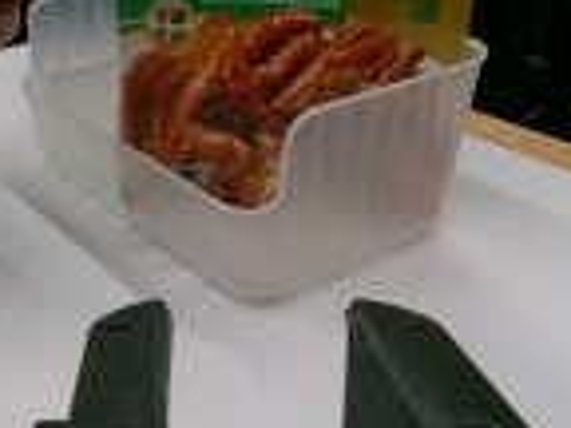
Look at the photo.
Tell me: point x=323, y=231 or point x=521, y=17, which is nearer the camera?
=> point x=323, y=231
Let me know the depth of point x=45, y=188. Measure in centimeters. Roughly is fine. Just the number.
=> 48
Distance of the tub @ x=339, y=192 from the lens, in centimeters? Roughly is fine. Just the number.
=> 37
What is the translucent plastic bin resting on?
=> The bin is resting on a white surface.
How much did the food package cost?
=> I can't tell the price of the food package from this photo.
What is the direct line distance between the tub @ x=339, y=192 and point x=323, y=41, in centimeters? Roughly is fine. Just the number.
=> 7
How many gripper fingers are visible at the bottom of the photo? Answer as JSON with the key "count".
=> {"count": 2}
